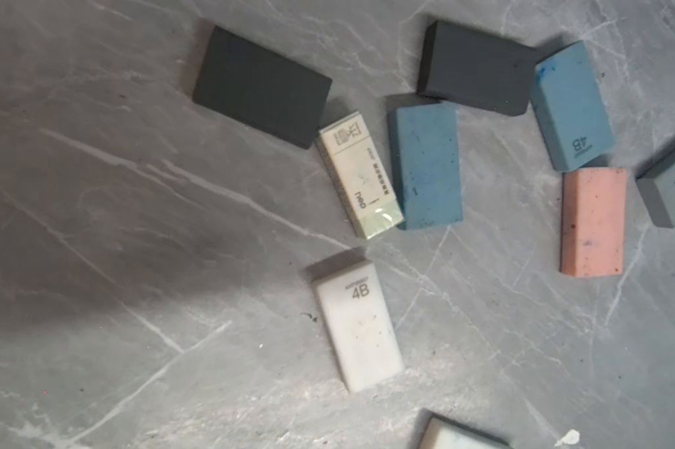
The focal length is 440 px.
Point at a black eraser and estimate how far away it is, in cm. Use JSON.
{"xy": [267, 91], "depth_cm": 15.4}
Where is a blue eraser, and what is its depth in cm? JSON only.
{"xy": [569, 105], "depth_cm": 18.1}
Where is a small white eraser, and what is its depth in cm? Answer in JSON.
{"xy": [350, 293], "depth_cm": 16.8}
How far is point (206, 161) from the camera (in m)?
0.162
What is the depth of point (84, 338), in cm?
15.8
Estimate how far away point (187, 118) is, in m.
0.159
